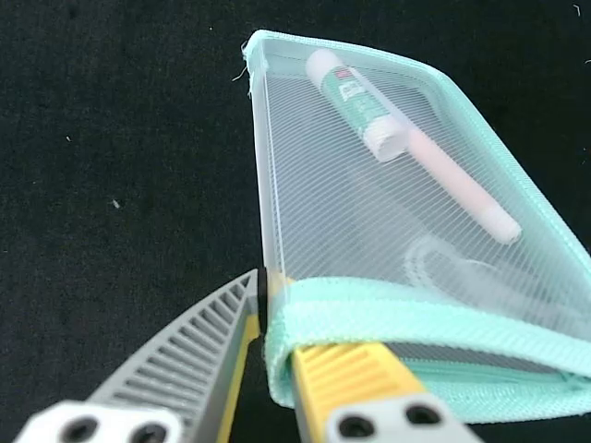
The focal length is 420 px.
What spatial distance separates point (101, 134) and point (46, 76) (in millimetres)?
44

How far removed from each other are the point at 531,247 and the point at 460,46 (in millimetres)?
152

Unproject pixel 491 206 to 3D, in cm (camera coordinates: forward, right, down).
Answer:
(19.1, 9.3, -0.4)

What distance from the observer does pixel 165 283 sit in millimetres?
253

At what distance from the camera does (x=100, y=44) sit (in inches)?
9.67

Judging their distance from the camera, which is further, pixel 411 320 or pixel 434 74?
pixel 434 74

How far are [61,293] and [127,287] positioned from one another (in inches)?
1.46

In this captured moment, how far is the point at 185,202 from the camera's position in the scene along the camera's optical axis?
0.832 feet

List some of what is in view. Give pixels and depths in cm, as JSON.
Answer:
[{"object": "green-and-white glue stick", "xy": [355, 97], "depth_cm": 21.3}, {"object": "pouch", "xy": [369, 212], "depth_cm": 18.9}, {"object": "pink pen", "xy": [457, 185], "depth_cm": 19.8}]

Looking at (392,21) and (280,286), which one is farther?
(392,21)

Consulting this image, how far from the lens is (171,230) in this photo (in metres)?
0.253

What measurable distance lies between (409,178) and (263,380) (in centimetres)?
15.2

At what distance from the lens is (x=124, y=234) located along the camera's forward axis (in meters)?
0.249

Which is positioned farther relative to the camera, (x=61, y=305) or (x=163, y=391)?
(x=61, y=305)

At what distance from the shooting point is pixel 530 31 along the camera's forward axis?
0.919 feet

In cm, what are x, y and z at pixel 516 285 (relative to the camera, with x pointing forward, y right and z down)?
(17.6, 9.6, 2.9)

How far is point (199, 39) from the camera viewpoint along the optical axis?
0.253 metres

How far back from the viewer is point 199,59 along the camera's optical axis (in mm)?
253
